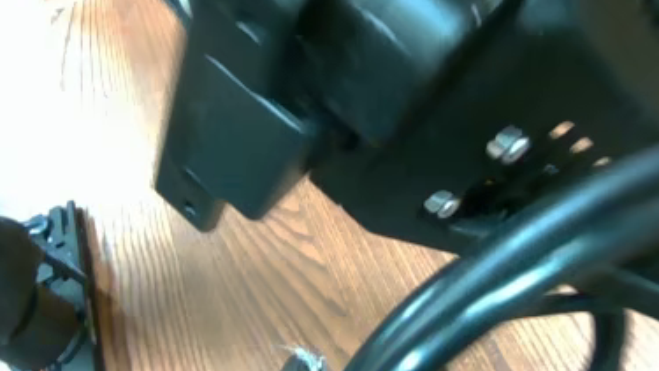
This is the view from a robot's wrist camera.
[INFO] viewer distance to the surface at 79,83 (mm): 725
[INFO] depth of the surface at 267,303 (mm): 484
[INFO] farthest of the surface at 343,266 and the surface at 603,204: surface at 343,266
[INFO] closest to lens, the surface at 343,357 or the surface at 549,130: surface at 549,130
